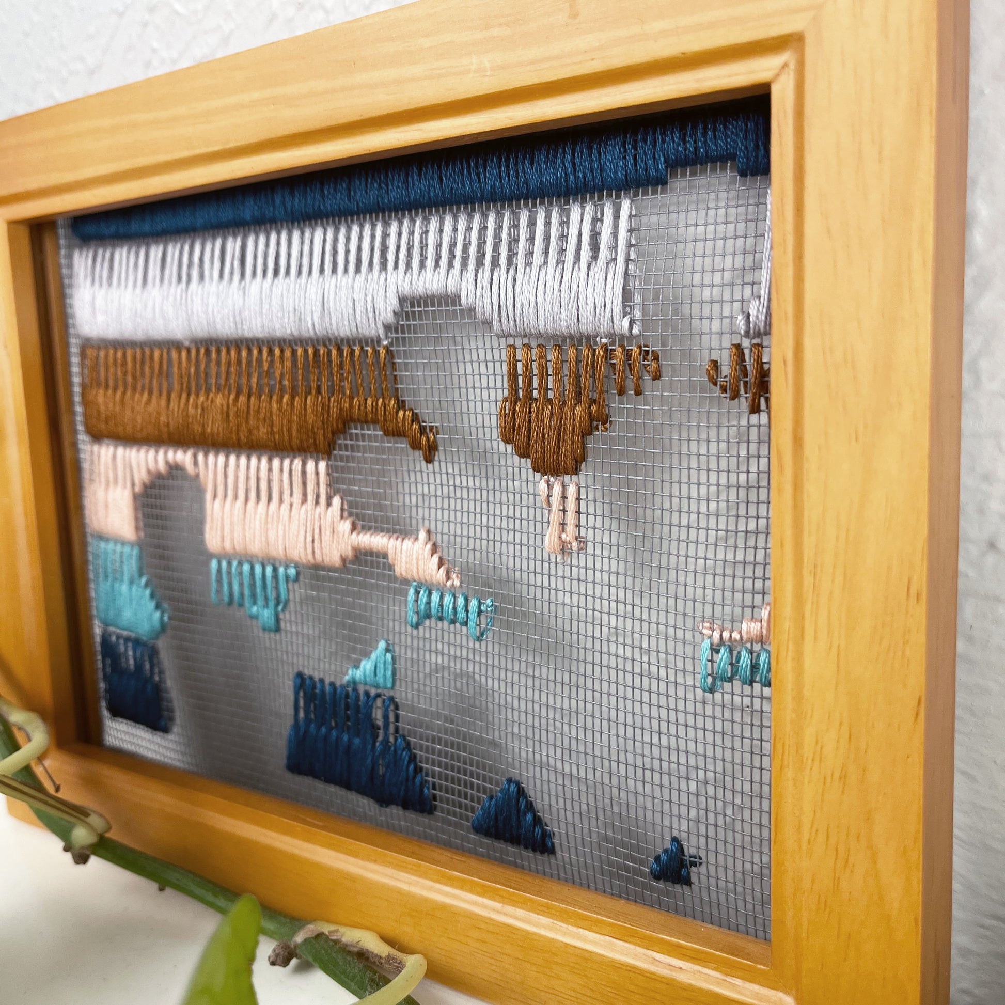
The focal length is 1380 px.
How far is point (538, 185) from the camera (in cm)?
19.7
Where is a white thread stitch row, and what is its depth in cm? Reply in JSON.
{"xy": [367, 275], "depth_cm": 21.3}
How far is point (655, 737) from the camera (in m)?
0.203
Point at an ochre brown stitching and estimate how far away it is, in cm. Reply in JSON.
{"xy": [246, 395], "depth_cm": 22.8}
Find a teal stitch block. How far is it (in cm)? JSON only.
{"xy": [125, 590], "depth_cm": 25.3}
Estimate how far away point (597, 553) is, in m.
0.204
